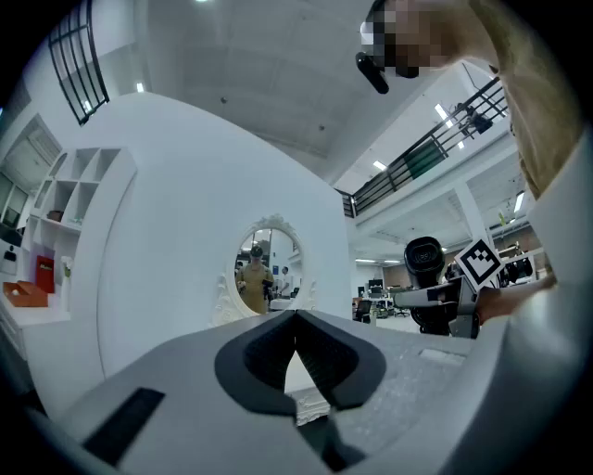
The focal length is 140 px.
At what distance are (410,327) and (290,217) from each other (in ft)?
15.900

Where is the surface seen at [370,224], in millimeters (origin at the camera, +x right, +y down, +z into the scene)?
(1818, -331, 3210)

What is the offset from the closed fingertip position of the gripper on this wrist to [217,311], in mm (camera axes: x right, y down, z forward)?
(-453, 358, 568)

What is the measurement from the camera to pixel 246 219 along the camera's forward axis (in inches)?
35.93

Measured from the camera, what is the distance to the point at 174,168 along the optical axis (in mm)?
787

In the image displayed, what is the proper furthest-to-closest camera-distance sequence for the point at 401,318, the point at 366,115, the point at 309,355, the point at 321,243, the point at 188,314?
1. the point at 401,318
2. the point at 366,115
3. the point at 321,243
4. the point at 188,314
5. the point at 309,355

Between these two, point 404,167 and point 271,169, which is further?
point 404,167

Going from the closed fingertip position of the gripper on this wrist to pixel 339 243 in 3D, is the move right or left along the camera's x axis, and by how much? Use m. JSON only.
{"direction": "right", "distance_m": 0.372}

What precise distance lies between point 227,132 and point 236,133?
94 mm

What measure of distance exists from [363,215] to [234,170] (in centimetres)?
319.0

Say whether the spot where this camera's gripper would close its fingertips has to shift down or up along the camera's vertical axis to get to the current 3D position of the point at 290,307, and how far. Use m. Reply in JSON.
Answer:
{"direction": "down", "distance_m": 0.408}

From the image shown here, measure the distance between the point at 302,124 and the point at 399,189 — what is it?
3519 mm

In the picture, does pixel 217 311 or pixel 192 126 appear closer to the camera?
pixel 217 311

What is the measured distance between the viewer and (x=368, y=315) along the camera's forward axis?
143.36 inches

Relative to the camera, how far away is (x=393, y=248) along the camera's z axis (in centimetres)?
446.6

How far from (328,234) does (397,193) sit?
2.507m

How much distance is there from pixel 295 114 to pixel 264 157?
379.9 centimetres

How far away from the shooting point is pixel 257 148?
1183mm

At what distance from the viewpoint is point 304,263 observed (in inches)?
38.99

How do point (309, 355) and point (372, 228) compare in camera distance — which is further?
point (372, 228)

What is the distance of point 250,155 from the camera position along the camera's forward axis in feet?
3.681

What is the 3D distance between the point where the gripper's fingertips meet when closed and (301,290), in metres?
0.880

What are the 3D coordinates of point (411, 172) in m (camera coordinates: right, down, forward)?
(2.523, -1.450, 2.381)

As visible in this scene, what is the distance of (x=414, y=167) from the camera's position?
2.331m

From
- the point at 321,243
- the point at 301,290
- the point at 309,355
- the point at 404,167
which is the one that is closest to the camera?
the point at 309,355

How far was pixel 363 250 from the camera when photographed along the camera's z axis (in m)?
4.332

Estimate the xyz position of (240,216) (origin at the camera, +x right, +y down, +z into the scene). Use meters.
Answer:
(-0.376, -0.147, 0.901)
